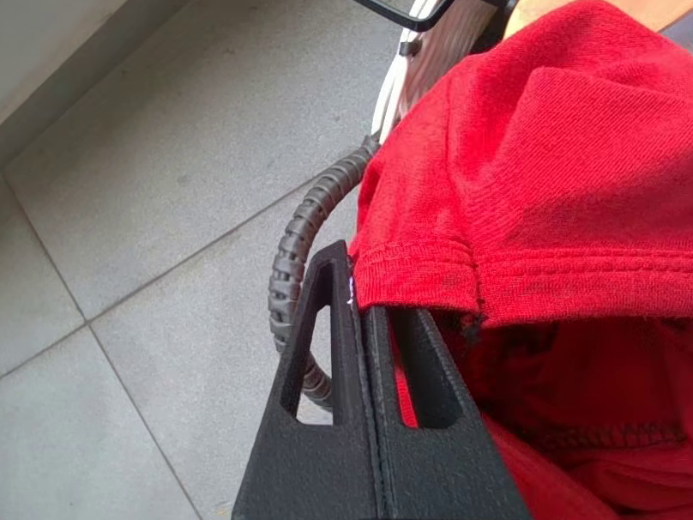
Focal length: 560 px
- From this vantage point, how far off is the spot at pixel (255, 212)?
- About 25.2 inches
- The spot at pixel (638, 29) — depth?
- About 6.4 inches
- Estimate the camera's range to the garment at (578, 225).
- About 4.5 inches
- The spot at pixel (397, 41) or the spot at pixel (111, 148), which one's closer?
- The spot at pixel (397, 41)
